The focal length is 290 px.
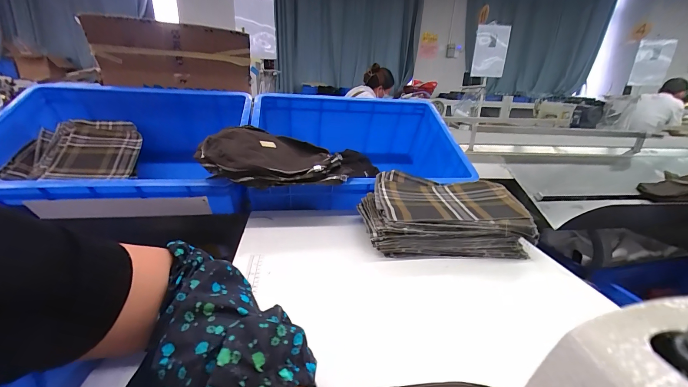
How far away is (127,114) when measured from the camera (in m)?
0.770

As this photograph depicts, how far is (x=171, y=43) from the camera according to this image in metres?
0.796

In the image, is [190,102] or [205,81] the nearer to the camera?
[190,102]

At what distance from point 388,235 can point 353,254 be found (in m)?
0.066

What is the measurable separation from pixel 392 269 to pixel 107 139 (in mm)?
734

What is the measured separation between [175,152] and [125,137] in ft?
0.378

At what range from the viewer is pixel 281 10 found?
198.6 centimetres

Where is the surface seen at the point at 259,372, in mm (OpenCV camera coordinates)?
(-57, 121, 199)

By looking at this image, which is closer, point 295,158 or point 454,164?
point 295,158

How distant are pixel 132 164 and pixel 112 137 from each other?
10.9 centimetres

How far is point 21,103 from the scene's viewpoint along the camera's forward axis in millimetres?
669

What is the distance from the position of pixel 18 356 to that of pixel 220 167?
345mm

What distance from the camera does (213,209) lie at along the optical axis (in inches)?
24.19

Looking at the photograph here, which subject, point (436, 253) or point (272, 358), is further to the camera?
point (436, 253)

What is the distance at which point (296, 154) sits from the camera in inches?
25.81

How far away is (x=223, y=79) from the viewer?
0.916m

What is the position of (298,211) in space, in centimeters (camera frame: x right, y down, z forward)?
(-9.9, 3.8, 63.7)

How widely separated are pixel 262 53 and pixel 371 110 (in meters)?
1.038

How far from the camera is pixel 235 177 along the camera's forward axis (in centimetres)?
53.1

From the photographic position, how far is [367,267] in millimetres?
479

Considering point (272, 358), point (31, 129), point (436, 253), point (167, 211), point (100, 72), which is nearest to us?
point (272, 358)

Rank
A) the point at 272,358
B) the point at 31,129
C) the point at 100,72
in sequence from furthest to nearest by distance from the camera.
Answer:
the point at 100,72 > the point at 31,129 > the point at 272,358

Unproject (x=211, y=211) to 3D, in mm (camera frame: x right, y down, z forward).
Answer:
(-276, 37, 608)
